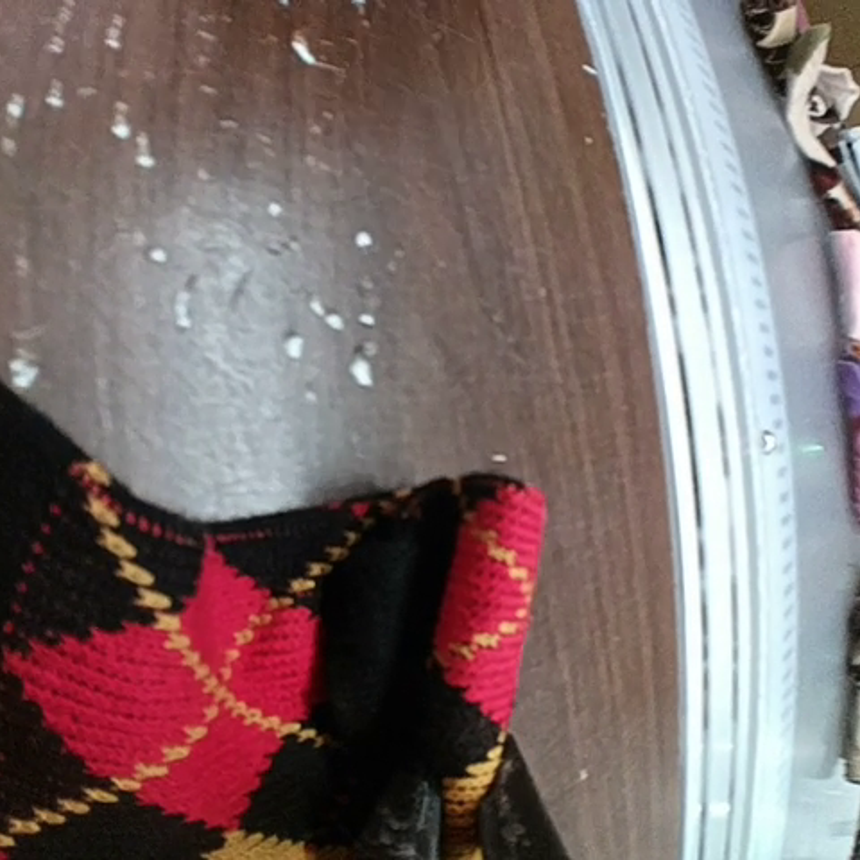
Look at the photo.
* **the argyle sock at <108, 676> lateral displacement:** Left: 0.040 m.
